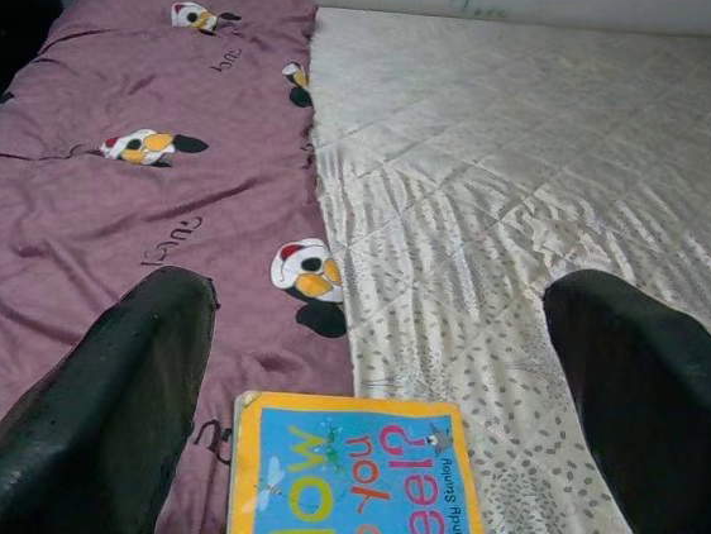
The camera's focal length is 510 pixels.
**Question:** So how far away from us is the spot at (647,199) in this picture, in centimetres? Return JSON.
**Answer:** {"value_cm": 77.5}

**Question:** So how far away from us is the spot at (400,139) in this picture, in centimetres? Return JSON.
**Answer:** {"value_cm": 82.6}

**Question:** So how far away from us is the spot at (305,468) in this picture, in centimetres? Return JSON.
**Answer:** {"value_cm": 38.4}

**Question:** So how far away from us is the spot at (582,235) in this picture, in centimetres? Return JSON.
**Answer:** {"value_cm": 69.0}

